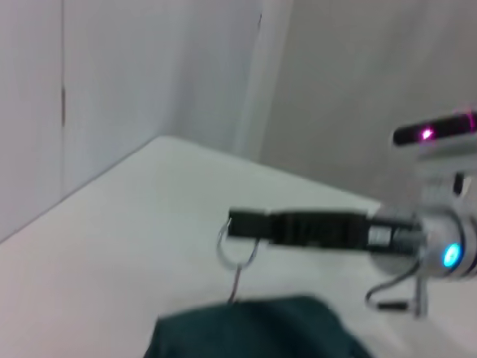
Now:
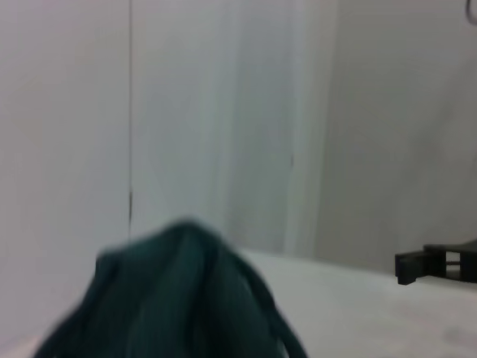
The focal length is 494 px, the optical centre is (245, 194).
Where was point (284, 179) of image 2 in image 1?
[240, 56]
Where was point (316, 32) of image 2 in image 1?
out of view
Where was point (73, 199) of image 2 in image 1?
out of view
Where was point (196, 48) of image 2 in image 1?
out of view
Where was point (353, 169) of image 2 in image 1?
[316, 42]
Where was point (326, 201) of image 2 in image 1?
[281, 74]
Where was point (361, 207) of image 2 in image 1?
[317, 85]
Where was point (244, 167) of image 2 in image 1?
[196, 49]
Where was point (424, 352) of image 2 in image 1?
[379, 317]
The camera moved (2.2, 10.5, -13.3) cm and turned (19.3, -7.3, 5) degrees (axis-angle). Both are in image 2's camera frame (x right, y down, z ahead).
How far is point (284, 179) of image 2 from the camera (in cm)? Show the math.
Same point in image 1: (240, 56)
Lens distortion: small
With the camera's turn undone = (240, 56) rotated by (-19.3, 7.3, -5) degrees = (298, 224)
Parallax in y = 224 - 179 = 45 px
Pixels from centre = 224 - 194 = 30 px
Depth = (focal length × move down - pixels from centre × move ahead) / parallax = (494 × 10.5 - 30 × (-13.3)) / 45 = (5187 - (-399)) / 45 = 5586 / 45 = 124.1 cm
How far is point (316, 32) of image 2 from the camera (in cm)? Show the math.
Same point in image 1: out of view, so can't triangulate
Depth by eye ≈ 127.8 cm
